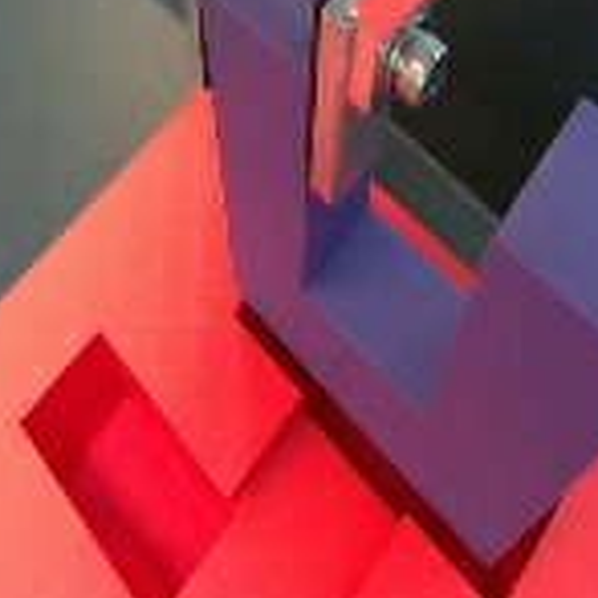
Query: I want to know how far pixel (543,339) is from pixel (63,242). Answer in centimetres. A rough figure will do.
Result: 17 cm.
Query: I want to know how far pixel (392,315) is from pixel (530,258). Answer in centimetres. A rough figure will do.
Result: 7 cm.
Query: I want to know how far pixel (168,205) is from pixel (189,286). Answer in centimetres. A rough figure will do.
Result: 3 cm.
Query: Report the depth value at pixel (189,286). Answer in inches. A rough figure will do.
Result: 9 in.
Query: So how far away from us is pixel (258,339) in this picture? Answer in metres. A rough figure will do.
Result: 0.23 m.
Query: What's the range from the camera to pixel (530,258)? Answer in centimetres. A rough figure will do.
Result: 11 cm.
